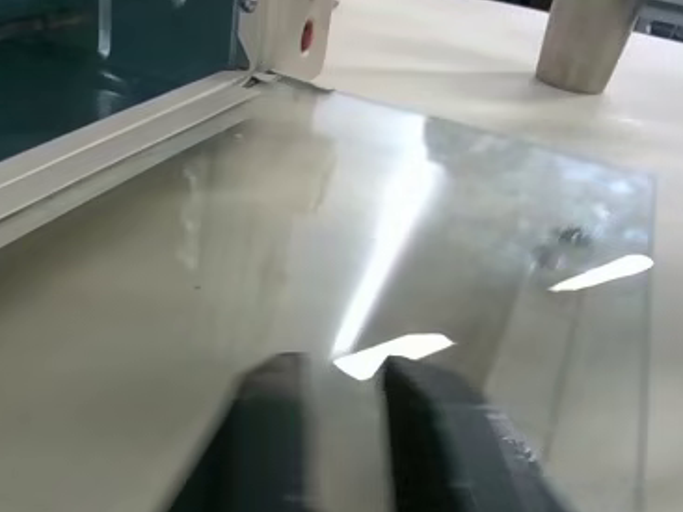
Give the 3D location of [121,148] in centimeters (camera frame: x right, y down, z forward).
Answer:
(-7.0, -3.4, 23.3)

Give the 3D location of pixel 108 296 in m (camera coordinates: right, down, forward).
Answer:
(-0.069, 0.012, 0.214)

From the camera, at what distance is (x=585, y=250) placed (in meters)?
0.291

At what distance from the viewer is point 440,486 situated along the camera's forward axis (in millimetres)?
68

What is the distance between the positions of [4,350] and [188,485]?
5.35 inches

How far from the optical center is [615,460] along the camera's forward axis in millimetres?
194

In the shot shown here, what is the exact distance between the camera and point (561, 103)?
1.571ft

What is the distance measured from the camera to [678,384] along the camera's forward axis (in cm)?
22.8

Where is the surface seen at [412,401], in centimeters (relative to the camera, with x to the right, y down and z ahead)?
(0.8, 1.6, 8.0)

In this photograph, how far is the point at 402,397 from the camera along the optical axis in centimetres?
8.3

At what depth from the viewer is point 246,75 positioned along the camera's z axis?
1.038ft

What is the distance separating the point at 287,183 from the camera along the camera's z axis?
0.993 feet

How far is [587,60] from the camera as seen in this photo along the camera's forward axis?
0.491 metres

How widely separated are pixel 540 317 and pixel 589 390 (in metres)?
0.034
